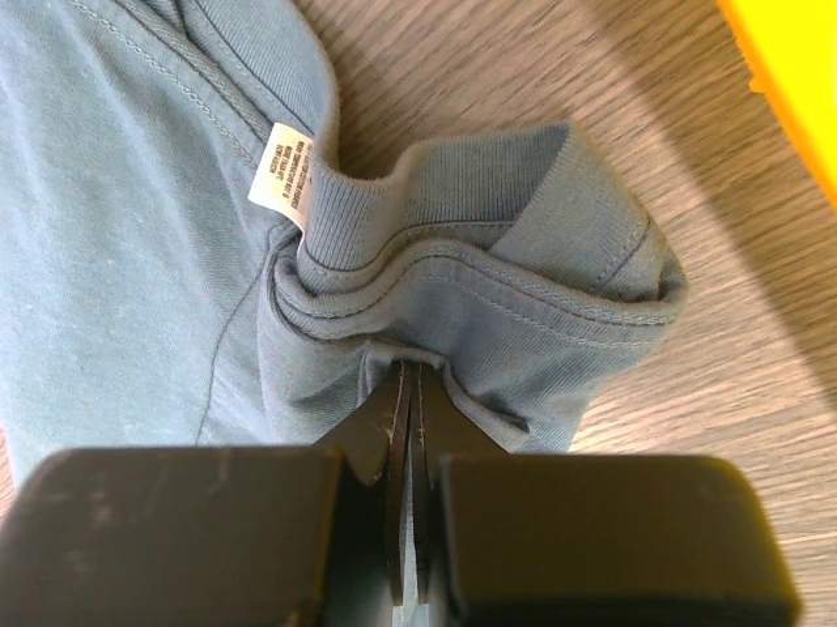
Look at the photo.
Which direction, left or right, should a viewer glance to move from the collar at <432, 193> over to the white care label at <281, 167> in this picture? left
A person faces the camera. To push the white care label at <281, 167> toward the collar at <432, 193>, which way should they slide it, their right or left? left
